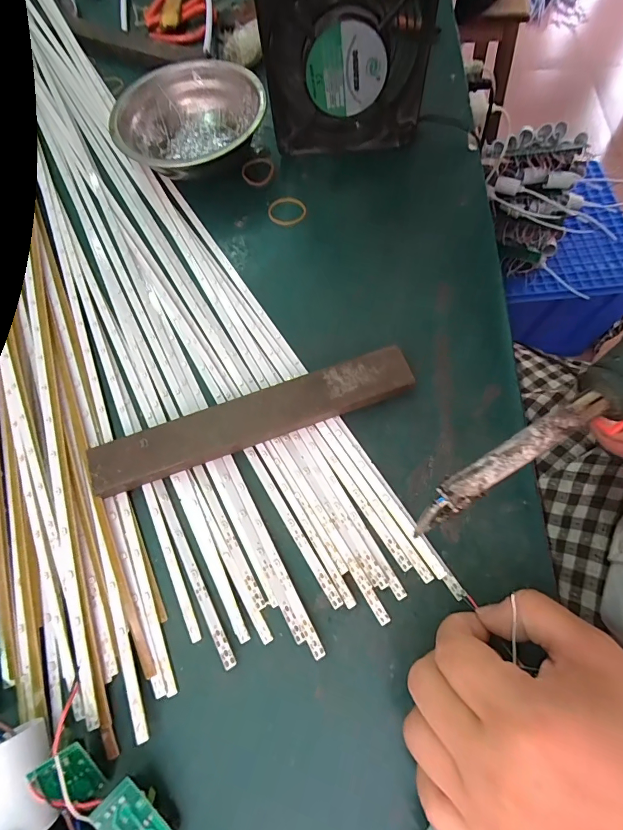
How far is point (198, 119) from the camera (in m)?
0.313
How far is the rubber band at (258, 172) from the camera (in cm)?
34.3
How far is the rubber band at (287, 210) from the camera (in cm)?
32.4
